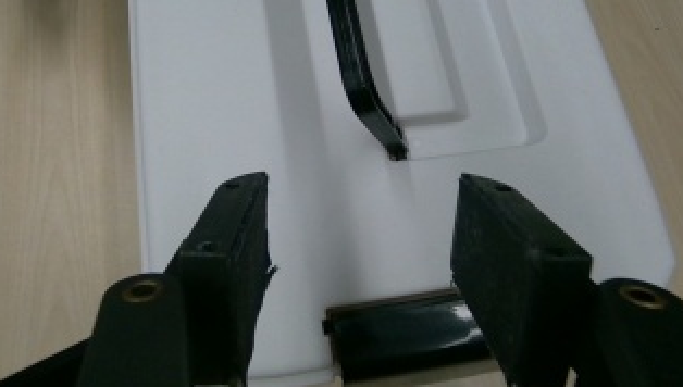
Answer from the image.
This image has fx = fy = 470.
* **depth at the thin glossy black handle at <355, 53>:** 12.8 cm.
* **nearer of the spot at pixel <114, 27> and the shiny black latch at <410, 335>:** The shiny black latch at <410, 335>.
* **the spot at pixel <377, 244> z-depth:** 15.4 cm.
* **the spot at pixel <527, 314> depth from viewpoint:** 7.6 cm.
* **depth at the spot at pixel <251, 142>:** 15.8 cm.
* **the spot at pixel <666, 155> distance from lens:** 34.4 cm.
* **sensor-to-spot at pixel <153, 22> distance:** 16.6 cm.
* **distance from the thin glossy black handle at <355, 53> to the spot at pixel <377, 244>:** 6.1 cm.
